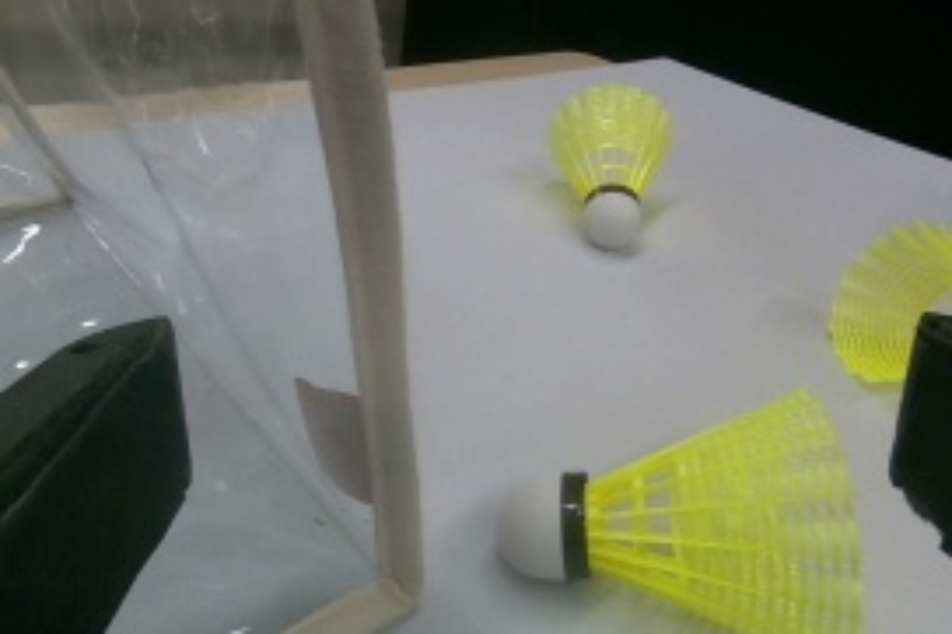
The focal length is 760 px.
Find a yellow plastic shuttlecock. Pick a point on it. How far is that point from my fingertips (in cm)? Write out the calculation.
Where the fingertips would meet: at (532, 341), depth: about 11.2 cm
Yellow plastic shuttlecock: at (614, 124), depth: about 37.6 cm
Ahead = object depth - fingertip depth = 37.6 - 11.2 = 26.4 cm
Right of the fingertips: about 6.6 cm
Down from the fingertips: about -9.2 cm
Distance = sqrt(ahead^2 + right^2 + down^2) = sqrt(26.4^2 + 6.6^2 + (-9.2)^2) = 28.7 cm
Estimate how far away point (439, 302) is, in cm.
29.9
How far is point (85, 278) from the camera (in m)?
0.277
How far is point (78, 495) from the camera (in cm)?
6.4
